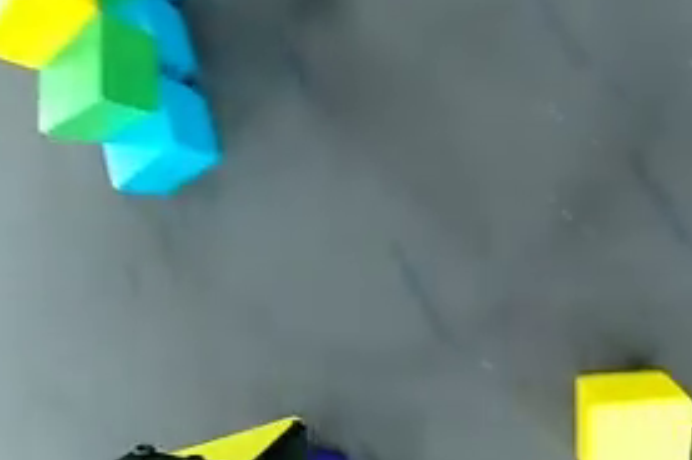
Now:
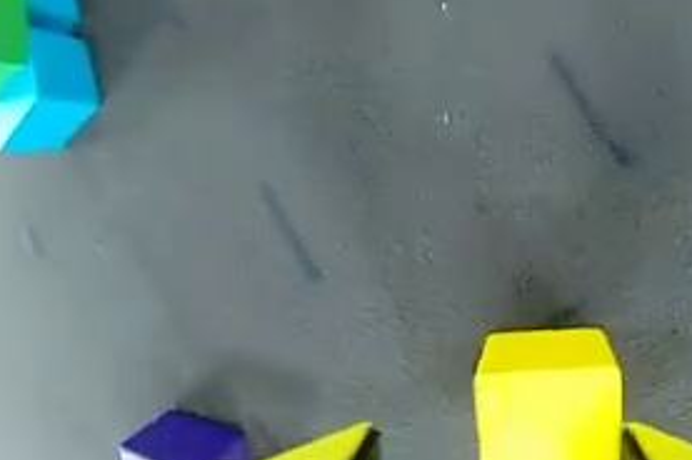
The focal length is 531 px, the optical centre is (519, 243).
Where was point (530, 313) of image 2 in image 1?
[611, 358]
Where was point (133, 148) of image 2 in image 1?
[244, 194]
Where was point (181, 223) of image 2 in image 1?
[294, 268]
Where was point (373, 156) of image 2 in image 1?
[485, 224]
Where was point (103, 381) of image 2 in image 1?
[187, 406]
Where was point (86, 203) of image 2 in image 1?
[185, 239]
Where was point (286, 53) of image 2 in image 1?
[407, 129]
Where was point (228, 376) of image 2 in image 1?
[330, 405]
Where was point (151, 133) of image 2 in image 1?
[265, 183]
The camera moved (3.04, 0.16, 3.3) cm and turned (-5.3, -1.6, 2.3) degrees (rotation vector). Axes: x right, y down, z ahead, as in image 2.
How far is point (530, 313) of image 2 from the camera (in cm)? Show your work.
Same point in image 1: (611, 358)
Lens distortion: small
With the camera's turn undone = (611, 358) rotated by (5.3, 1.6, -2.3) degrees = (628, 304)
Shift in x = 628 − 530 = 98 px
Pixels from centre = 628 − 519 = 109 px
Depth = (focal length × move right − pixels from centre × move ahead) / shift = (531 × 3.04 − 109 × 3.3) / 98 = (1614.24 − 359.7) / 98 = 1254.54 / 98 = 12.8 cm
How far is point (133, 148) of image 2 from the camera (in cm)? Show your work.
Same point in image 1: (244, 194)
Lens distortion: too large to triangulate
Estimated depth ≈ 13.3 cm
